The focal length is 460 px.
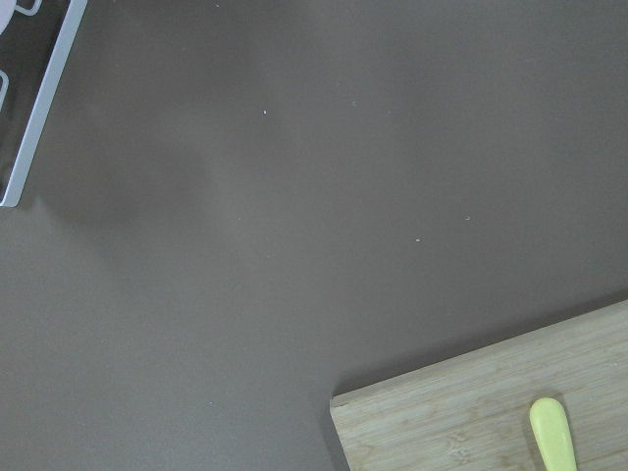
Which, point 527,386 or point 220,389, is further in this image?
point 220,389

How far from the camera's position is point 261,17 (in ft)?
1.010

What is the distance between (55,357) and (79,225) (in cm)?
9.6

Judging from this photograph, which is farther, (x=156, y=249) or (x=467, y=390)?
(x=156, y=249)

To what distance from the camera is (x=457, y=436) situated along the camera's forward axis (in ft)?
0.960

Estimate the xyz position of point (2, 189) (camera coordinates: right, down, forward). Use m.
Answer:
(-0.217, -0.034, 0.315)

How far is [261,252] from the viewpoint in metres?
0.314

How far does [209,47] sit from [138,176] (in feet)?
0.329

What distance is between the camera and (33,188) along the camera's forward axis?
0.320 metres

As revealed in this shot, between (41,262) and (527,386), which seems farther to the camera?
(41,262)

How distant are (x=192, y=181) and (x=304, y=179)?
77 mm

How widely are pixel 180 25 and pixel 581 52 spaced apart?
0.879ft

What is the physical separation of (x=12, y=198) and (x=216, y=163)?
5.68 inches

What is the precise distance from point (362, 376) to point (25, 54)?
0.319 metres

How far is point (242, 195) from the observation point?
313 millimetres

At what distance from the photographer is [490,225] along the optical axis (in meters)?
0.305

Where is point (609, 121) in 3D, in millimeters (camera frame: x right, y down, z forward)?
(194, -77, 299)

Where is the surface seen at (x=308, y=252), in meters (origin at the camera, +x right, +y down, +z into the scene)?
(-0.004, 0.010, 0.312)

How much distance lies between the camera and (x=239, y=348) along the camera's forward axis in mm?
317

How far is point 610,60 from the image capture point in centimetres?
29.7

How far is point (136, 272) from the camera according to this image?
31.9cm
